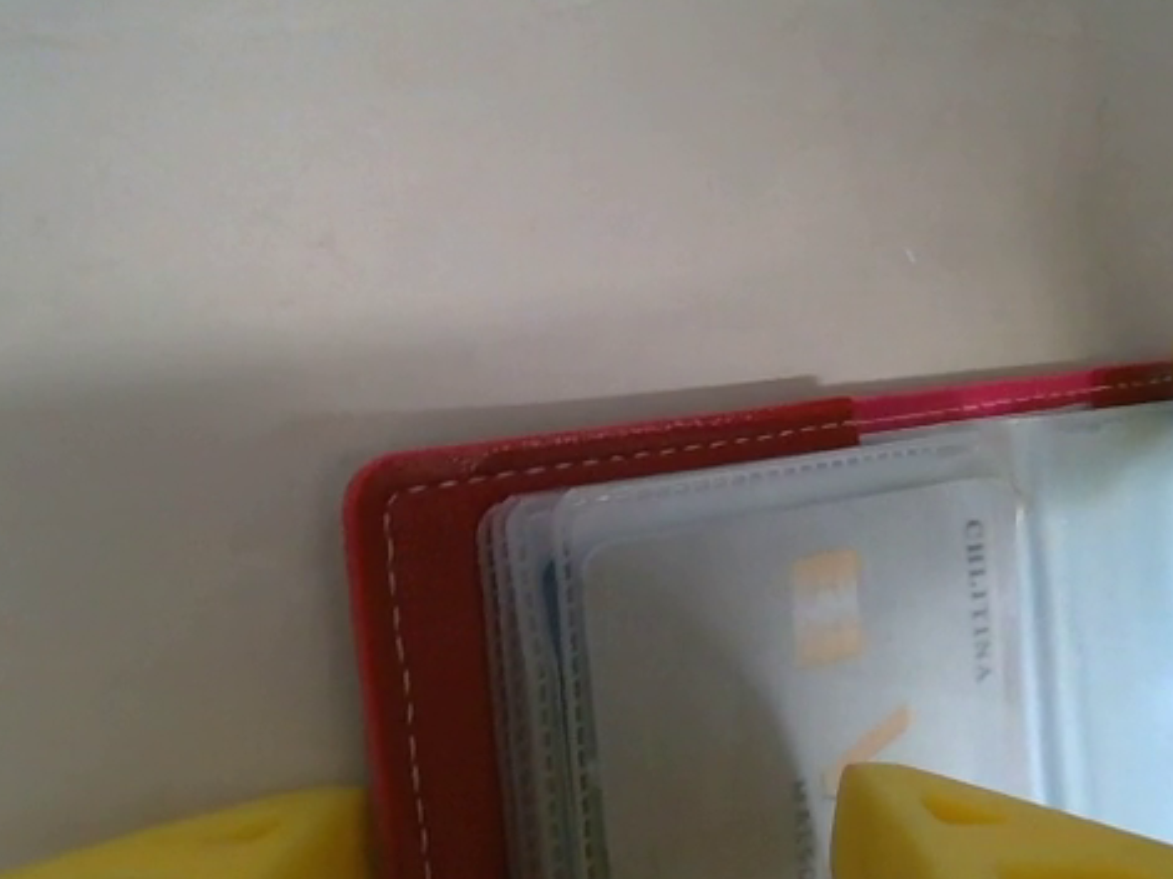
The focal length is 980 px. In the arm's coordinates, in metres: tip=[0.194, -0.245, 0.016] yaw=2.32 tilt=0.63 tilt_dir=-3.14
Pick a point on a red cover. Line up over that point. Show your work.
Red cover: pixel (419, 501)
Going straight down, the gripper lands at: (595, 813)
Offset right in the image: about -0.017 m
Offset up in the image: about 0.031 m
Image right, in the arm's axes = (cos(yaw), sin(yaw)) = (cos(2.32), sin(2.32)) = (-0.681, 0.732)
Image up, in the arm's axes = (-sin(yaw), cos(yaw)) = (-0.732, -0.681)
Move = offset right * image right + offset up * image up = -0.017 * (-0.681, 0.732) + 0.031 * (-0.732, -0.681) = (-0.011, -0.034) m
Goal = tip + move = (0.194, -0.245) + (-0.011, -0.034) = (0.183, -0.279) m
Length of the move = sqrt((-0.011)^2 + (-0.034)^2) = 0.036 m
Lined up already (within 0.02 m)? 0.036 >= 0.02, so no
